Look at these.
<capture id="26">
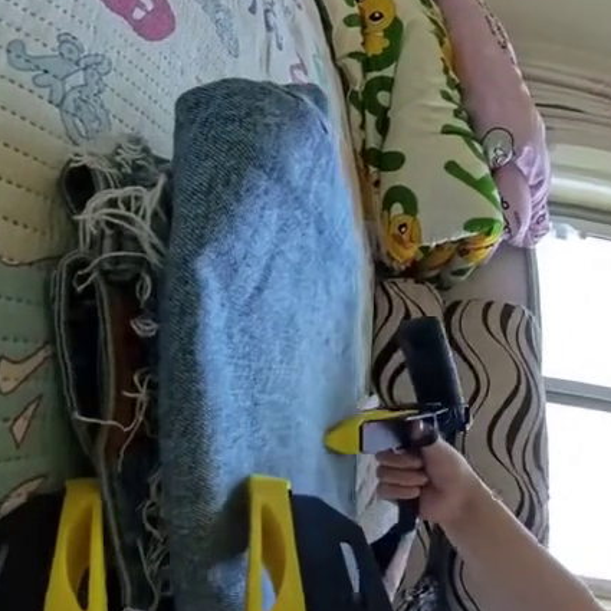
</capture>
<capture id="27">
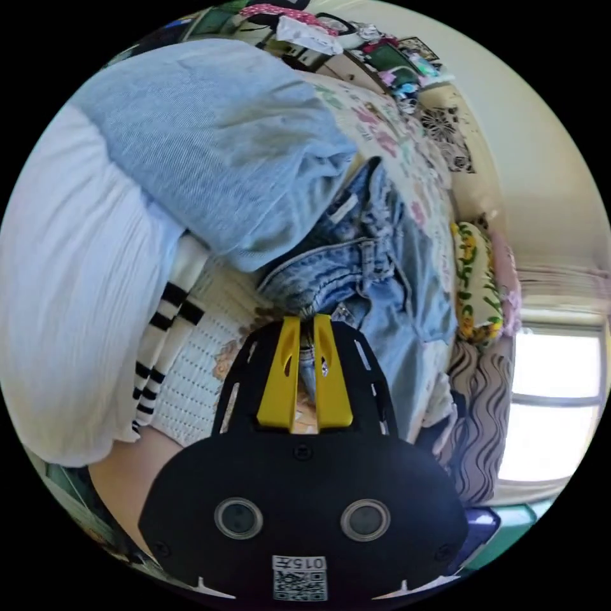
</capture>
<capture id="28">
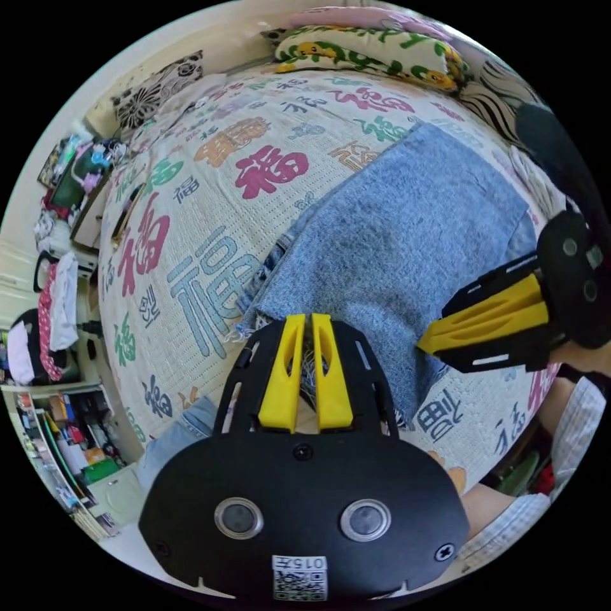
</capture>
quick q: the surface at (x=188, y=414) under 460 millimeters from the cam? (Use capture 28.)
yep
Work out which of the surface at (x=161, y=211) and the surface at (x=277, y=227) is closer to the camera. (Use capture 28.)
surface at (x=277, y=227)
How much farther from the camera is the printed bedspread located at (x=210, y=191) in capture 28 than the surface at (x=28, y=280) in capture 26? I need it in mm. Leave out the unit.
131
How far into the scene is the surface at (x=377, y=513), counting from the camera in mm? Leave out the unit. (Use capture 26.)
661
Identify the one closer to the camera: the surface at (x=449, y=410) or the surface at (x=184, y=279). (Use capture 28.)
surface at (x=449, y=410)
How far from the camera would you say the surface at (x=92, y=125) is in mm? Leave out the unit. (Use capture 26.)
157
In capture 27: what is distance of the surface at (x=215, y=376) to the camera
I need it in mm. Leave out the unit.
142
